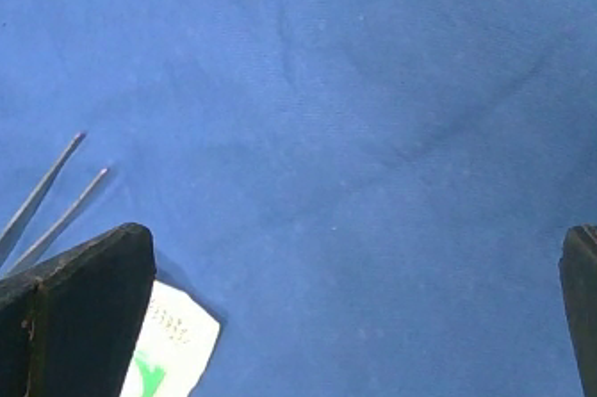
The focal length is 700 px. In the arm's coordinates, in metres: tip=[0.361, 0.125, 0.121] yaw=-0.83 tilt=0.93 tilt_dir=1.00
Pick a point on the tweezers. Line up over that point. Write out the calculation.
Tweezers: pixel (22, 218)
Going straight down, the gripper lands at: (453, 208)
Error right in the image ≈ -0.187 m
Error up in the image ≈ -0.008 m
Image right, in the arm's axes = (cos(yaw), sin(yaw)) = (cos(-0.83), sin(-0.83)) = (0.675, -0.738)
Image up, in the arm's axes = (-sin(yaw), cos(yaw)) = (0.738, 0.675)
Move = error right × image right + error up × image up = -0.187 × (0.675, -0.738) + (-0.008) × (0.738, 0.675) = (-0.132, 0.133) m
New position = tip + move = (0.361, 0.125) + (-0.132, 0.133) = (0.229, 0.258) m
Length of the move = √((-0.132)² + 0.133²) = 0.187 m
Lined up already (within 0.02 m)? 0.187 ≥ 0.02, so no
